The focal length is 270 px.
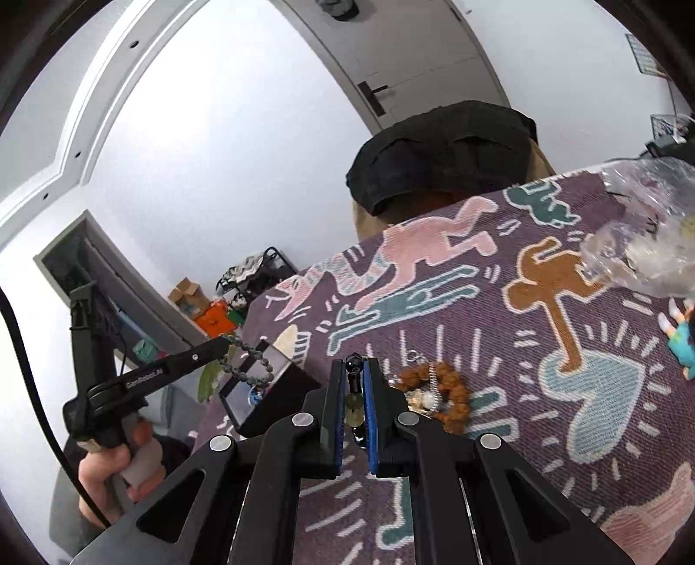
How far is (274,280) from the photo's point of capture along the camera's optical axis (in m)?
1.95

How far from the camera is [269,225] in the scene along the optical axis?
1.86 meters

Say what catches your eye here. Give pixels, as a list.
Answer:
- small figurine (682, 335)

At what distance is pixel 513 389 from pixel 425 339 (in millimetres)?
124

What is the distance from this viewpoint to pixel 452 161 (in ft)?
1.71

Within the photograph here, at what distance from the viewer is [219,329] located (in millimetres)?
2541

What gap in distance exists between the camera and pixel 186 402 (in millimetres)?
1347

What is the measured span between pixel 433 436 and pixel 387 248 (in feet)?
1.35

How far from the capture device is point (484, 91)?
1.08 meters

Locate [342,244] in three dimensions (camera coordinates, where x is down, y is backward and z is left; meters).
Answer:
(-0.398, -1.940, 0.067)

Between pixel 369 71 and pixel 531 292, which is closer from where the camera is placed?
pixel 531 292

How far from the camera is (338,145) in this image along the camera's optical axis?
1450 mm

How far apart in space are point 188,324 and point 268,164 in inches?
75.39

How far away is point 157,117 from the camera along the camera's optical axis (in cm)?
123.1

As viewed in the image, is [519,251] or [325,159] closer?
[519,251]

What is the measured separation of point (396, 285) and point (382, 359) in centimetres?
13.0

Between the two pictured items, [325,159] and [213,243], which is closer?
[325,159]

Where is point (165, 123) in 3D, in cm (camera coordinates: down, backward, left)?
(-128.4, -127.8, 136.3)
